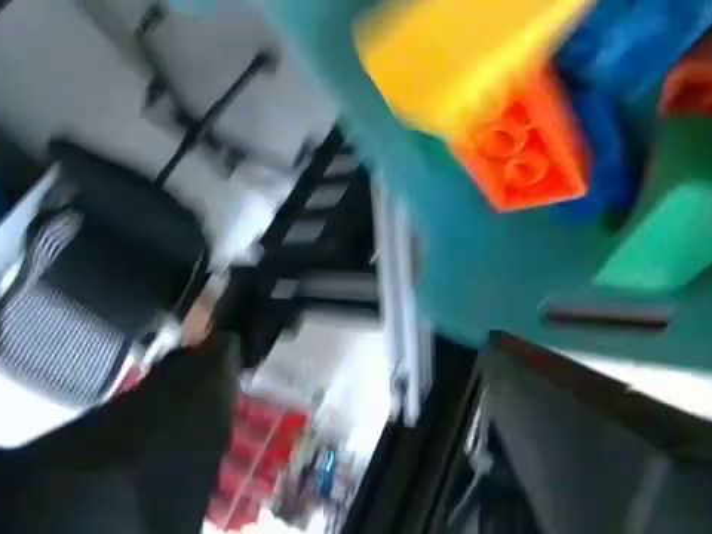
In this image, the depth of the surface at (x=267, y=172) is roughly 1.709 meters.
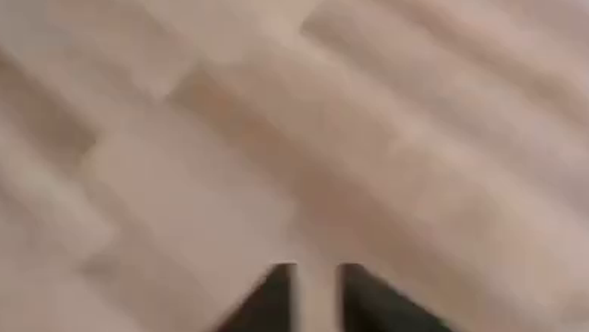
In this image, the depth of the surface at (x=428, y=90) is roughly 0.322 meters.
